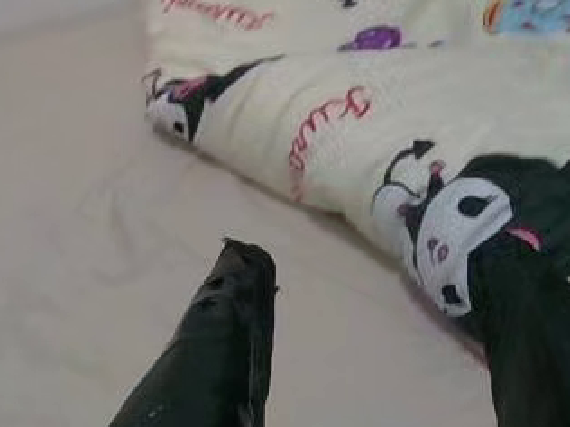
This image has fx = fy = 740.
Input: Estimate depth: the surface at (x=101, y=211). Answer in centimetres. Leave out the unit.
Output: 77.3
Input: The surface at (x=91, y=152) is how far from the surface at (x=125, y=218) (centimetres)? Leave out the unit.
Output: 13.8
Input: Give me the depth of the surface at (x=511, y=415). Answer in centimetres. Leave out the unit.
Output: 8.5
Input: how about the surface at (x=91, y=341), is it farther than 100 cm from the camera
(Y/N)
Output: N
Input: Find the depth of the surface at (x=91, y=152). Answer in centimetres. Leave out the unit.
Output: 85.2
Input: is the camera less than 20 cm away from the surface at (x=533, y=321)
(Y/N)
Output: Y
